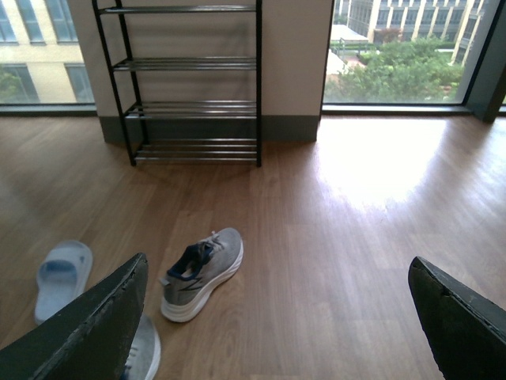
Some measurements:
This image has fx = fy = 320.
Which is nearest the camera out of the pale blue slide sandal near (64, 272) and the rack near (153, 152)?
The pale blue slide sandal, it seems.

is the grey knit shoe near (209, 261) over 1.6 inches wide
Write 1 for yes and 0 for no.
1

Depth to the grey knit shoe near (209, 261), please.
About 25.4 inches.

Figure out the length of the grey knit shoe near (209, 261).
It comes to about 9.6 inches.

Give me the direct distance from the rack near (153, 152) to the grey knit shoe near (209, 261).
That's roughly 28.7 inches.

